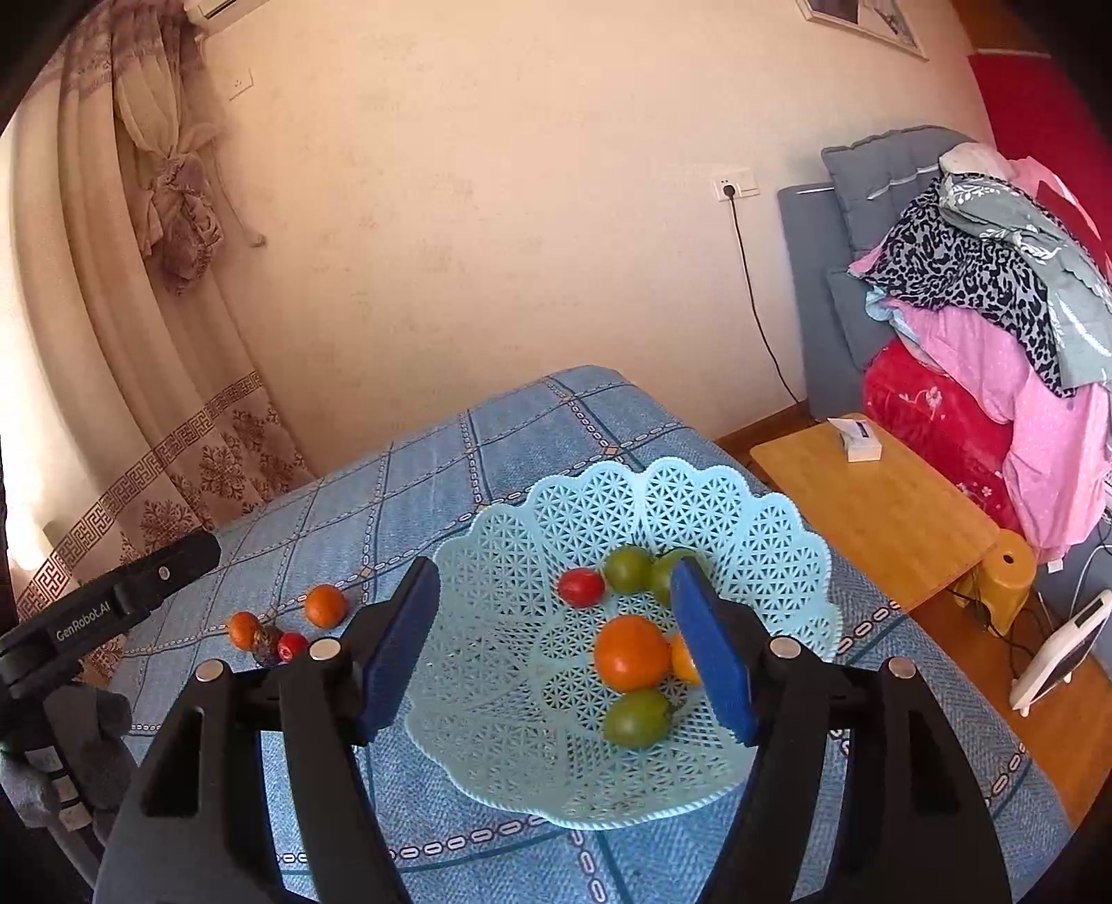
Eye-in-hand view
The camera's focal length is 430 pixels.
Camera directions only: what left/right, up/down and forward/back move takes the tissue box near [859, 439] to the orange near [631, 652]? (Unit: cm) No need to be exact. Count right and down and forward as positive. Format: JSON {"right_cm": -69, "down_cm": 13, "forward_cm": -64}
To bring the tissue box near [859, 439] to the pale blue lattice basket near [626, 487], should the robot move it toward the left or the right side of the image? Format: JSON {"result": "left"}
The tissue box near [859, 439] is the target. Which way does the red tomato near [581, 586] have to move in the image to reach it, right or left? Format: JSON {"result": "right"}
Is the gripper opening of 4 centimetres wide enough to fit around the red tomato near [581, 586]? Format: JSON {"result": true}
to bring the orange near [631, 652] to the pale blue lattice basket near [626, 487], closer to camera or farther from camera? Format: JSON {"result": "farther"}
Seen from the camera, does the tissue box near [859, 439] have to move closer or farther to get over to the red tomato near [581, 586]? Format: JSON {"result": "closer"}
